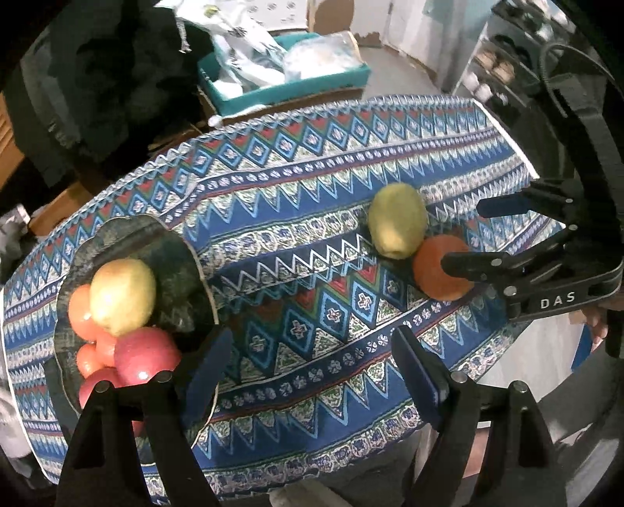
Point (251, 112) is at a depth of 375 millimeters.
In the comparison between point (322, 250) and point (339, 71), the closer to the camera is point (322, 250).
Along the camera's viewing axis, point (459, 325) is 212 millimeters out.
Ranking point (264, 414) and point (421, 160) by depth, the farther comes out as point (421, 160).
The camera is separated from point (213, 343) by 93 millimeters.
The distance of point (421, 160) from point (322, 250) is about 216 millimeters.
